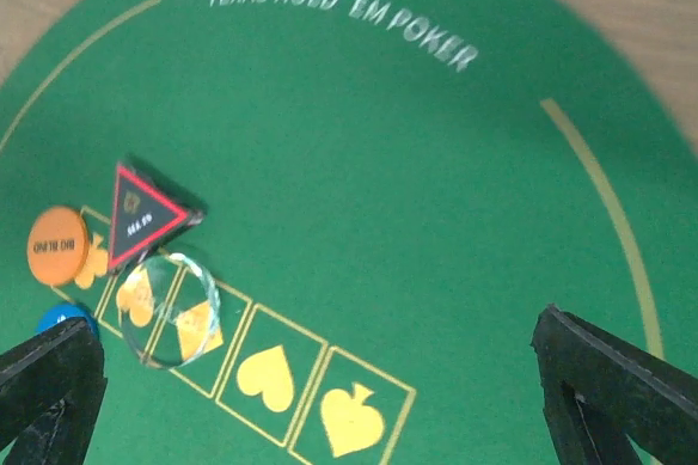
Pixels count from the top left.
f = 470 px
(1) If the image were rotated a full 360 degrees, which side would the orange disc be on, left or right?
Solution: left
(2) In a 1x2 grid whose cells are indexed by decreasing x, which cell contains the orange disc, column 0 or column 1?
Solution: column 1
